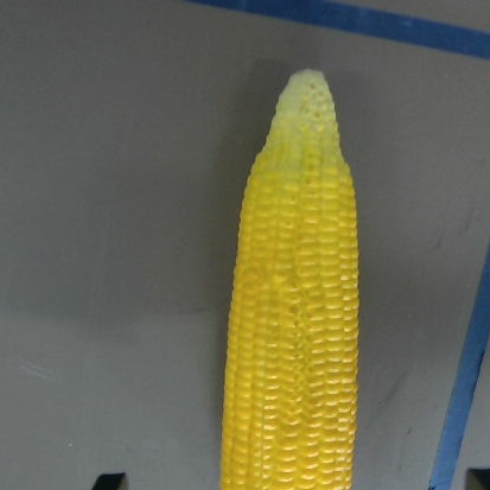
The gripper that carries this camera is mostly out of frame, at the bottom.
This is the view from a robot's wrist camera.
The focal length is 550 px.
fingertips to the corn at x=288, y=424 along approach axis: 3 centimeters
